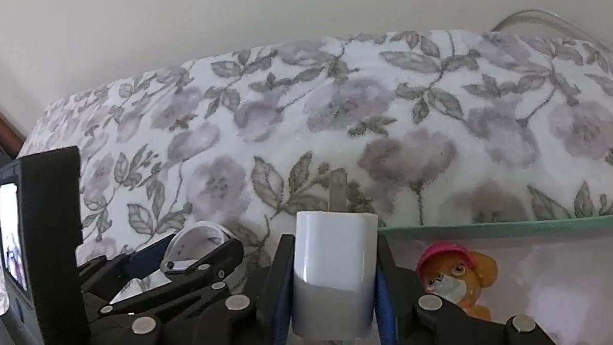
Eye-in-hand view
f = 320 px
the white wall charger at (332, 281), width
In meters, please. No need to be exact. 0.03 meters
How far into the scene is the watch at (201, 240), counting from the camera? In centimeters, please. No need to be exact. 23 centimeters
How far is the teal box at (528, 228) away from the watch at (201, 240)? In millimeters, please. 228 millimeters
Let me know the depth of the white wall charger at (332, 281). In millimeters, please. 96 millimeters
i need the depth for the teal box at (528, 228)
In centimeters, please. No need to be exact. 15 centimeters
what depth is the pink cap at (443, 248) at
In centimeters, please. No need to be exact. 15 centimeters
